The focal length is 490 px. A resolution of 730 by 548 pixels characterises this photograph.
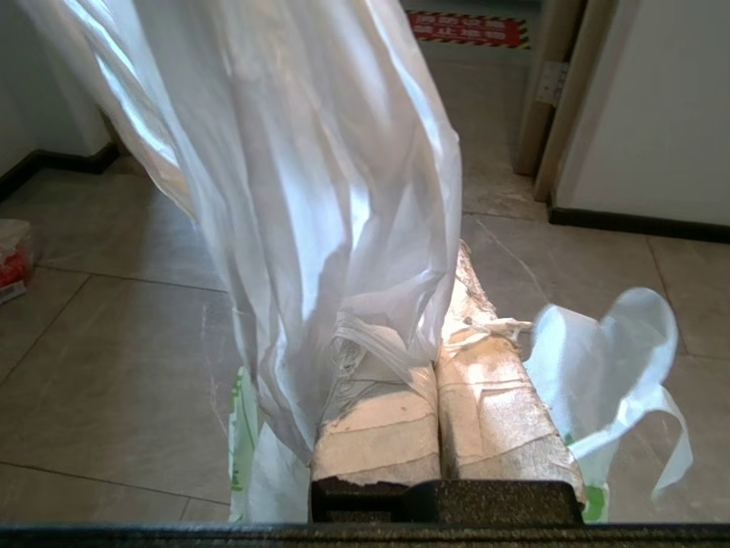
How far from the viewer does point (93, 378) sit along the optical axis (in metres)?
0.867

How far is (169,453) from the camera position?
76.8cm

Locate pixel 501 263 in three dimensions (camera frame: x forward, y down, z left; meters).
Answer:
(1.082, -0.022, -0.300)

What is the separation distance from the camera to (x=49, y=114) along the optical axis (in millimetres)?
1248

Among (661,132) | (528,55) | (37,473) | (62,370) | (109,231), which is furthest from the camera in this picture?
(528,55)

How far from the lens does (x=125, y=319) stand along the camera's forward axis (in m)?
0.963

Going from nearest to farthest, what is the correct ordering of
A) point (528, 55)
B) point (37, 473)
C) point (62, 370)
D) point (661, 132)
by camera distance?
1. point (37, 473)
2. point (62, 370)
3. point (661, 132)
4. point (528, 55)

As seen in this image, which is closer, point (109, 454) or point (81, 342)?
point (109, 454)

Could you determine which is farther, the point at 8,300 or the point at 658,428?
the point at 8,300

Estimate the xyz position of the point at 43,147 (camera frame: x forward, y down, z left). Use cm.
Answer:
(131.9, -33.6, 85.4)

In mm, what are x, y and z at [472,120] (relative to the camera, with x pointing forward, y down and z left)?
(1577, -492, -345)

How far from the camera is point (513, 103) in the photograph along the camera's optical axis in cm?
167.7

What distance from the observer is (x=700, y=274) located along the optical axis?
3.484 feet

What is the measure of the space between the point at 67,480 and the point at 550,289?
926 mm

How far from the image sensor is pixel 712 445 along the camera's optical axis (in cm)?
77.8

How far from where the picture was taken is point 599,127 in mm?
1015

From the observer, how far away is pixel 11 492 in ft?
2.378

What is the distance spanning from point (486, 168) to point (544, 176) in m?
0.192

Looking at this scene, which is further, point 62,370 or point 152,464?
point 62,370

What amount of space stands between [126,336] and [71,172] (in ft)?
2.156

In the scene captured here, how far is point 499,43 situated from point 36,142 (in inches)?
69.49

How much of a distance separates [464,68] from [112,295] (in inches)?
59.40

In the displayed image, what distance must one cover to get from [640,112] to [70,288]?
1.219m
